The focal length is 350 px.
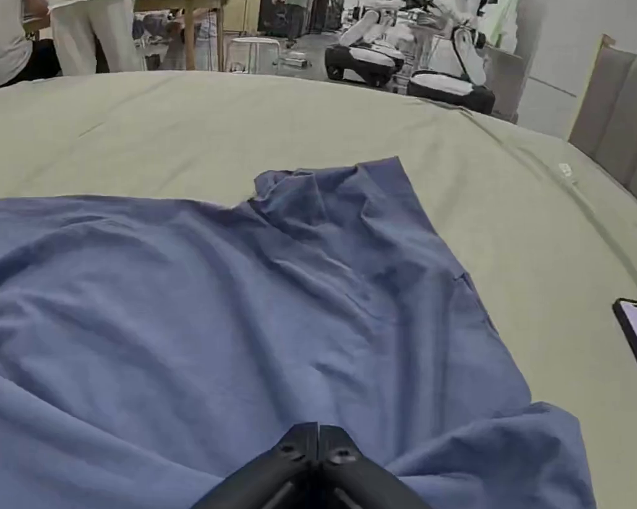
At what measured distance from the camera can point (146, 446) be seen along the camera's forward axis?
14.5 centimetres

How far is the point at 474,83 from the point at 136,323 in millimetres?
3016

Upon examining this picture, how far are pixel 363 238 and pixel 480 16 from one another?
2.892 m

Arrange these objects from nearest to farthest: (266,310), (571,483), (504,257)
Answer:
1. (571,483)
2. (266,310)
3. (504,257)

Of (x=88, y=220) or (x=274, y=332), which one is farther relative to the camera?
(x=88, y=220)

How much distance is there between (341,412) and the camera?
0.177 meters

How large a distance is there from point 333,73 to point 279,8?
4.114 meters

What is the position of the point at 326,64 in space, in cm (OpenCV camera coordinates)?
(7.7, -191.1, 322.0)

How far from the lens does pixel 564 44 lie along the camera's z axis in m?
2.032

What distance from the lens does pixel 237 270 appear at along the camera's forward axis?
25.4 cm

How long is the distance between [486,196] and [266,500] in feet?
1.470

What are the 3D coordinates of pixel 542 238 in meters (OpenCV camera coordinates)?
(0.266, -0.022, 0.364)

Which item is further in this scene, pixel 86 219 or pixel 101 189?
pixel 101 189

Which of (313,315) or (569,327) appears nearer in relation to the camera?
(313,315)

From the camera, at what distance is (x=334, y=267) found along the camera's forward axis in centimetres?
26.1

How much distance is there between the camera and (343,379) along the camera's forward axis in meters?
0.194

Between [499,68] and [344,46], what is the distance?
152.9 centimetres

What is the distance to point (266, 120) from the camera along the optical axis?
1.774ft

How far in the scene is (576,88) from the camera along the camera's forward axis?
7.214 feet

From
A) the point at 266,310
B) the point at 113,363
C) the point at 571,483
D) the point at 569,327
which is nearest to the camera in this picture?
the point at 571,483

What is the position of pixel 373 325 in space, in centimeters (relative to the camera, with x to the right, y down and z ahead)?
(3.6, 4.7, 22.5)

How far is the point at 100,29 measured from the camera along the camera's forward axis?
3.690 ft

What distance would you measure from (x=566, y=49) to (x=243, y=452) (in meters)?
3.273
